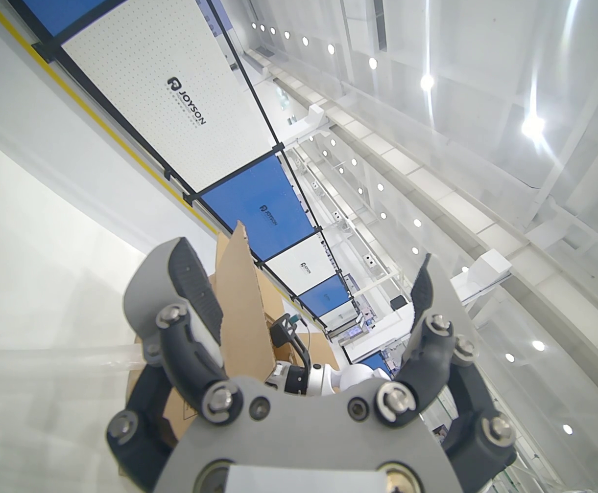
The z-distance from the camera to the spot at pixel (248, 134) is 2.27 m.
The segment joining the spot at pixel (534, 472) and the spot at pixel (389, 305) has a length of 5.54 m.
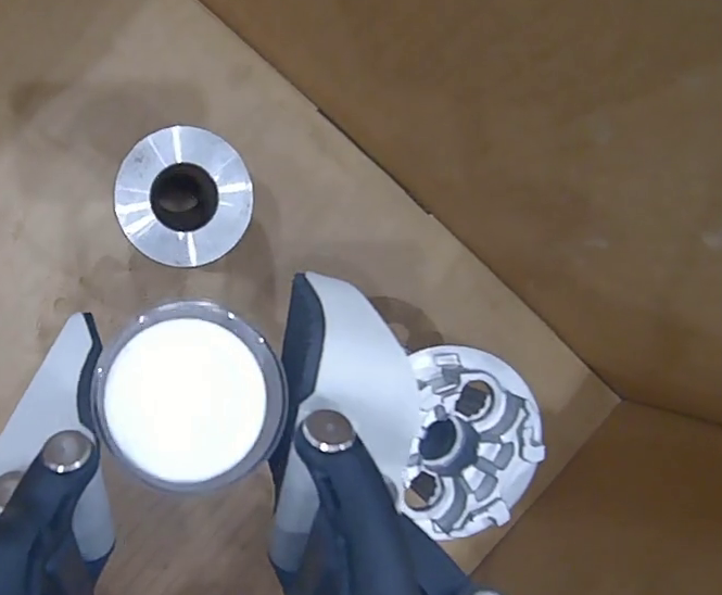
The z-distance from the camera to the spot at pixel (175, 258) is 0.14 m.
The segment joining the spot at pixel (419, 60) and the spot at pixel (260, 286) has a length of 0.10 m.
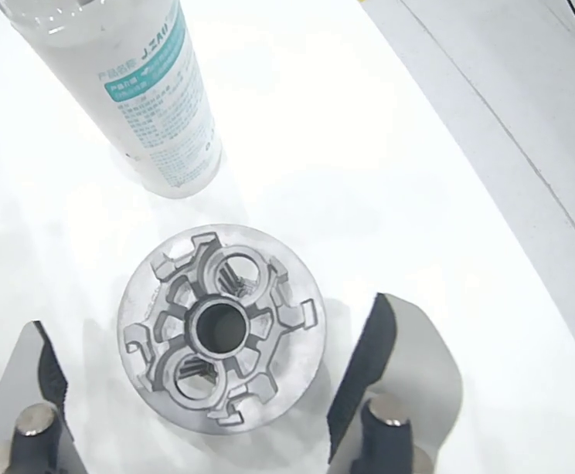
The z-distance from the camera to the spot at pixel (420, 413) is 0.08 m.
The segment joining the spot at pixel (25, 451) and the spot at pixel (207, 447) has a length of 0.09 m.
